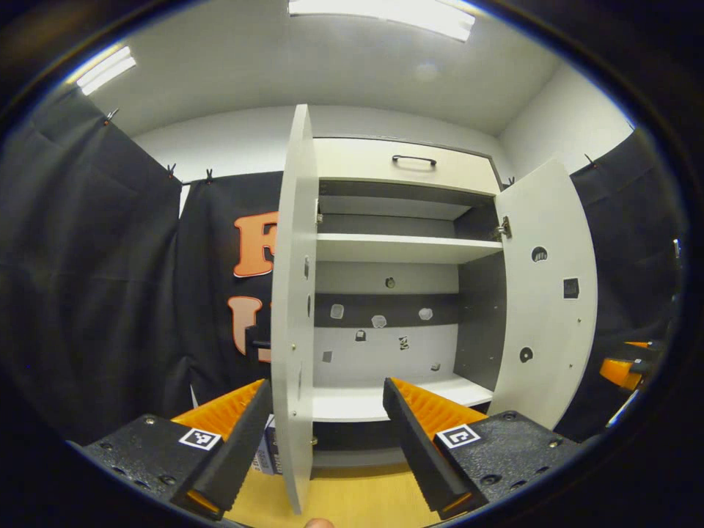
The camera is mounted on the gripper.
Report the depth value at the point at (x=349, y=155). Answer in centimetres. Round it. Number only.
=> 51
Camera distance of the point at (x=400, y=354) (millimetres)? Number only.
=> 689
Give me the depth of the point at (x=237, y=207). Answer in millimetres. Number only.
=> 921
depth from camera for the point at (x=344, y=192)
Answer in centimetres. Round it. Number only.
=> 55
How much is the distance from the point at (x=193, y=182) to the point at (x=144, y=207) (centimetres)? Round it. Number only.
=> 40
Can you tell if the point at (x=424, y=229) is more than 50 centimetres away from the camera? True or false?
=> True
